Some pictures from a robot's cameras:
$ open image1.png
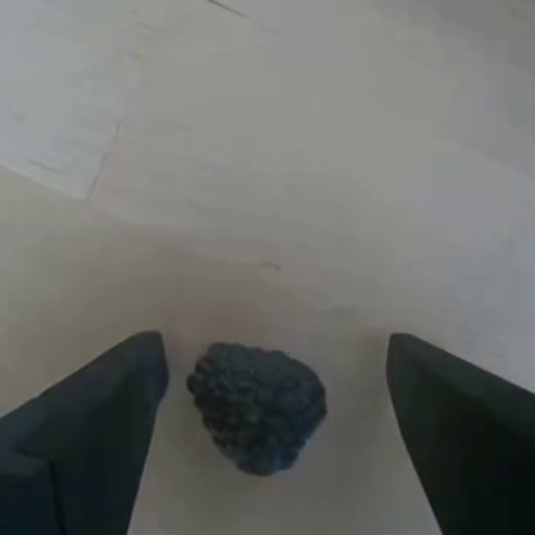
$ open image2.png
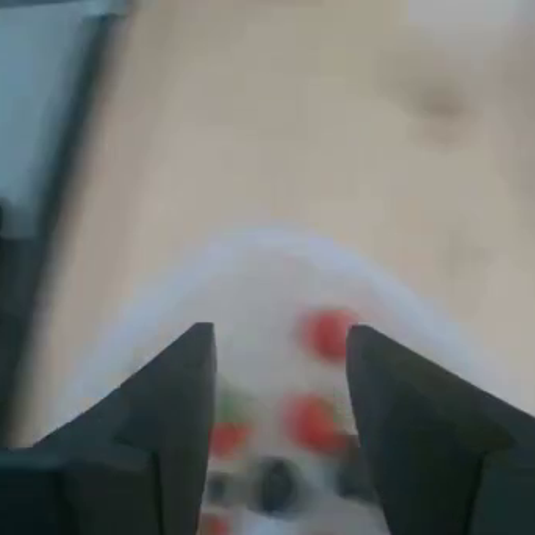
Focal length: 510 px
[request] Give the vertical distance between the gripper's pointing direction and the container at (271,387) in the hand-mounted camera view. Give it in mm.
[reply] 82mm down.
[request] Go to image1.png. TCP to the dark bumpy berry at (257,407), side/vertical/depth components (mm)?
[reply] 6mm left / 4mm down / 10mm back.
